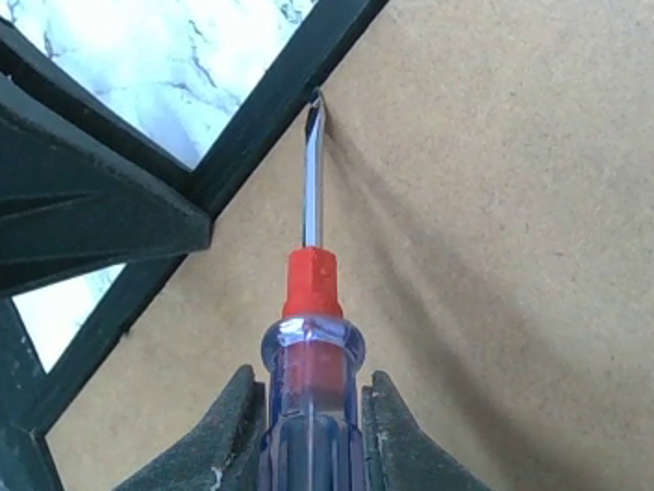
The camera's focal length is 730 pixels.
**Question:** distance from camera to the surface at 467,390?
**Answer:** Looks like 171 millimeters.

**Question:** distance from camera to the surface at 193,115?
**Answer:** Looks like 261 millimeters.

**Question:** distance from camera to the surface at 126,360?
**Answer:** Looks like 263 millimeters.

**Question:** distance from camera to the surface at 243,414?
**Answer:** Looks like 115 millimeters.

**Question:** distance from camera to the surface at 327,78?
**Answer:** Looks like 208 millimeters.

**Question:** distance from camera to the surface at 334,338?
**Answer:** Looks like 137 millimeters.

